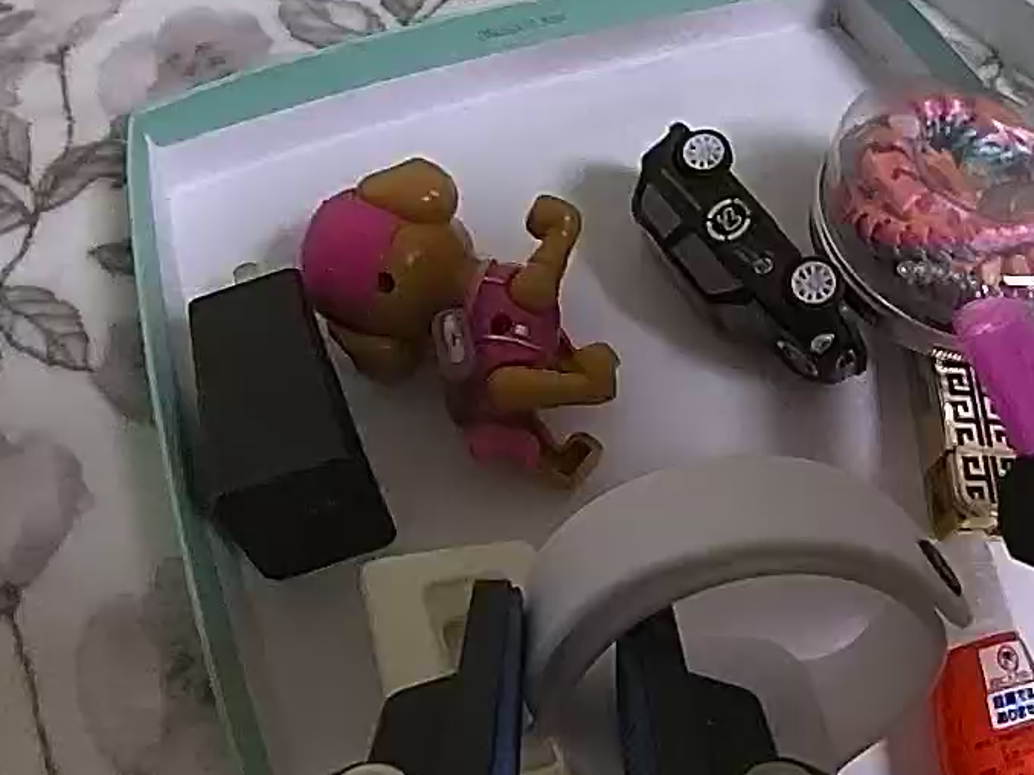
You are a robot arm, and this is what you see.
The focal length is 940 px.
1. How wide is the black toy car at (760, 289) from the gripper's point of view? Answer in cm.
2.5 cm
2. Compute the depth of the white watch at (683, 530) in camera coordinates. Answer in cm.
10.7 cm
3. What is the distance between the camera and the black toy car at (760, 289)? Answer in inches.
7.9 in
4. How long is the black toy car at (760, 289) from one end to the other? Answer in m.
0.070 m
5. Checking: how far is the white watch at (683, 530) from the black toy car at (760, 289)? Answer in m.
0.105 m
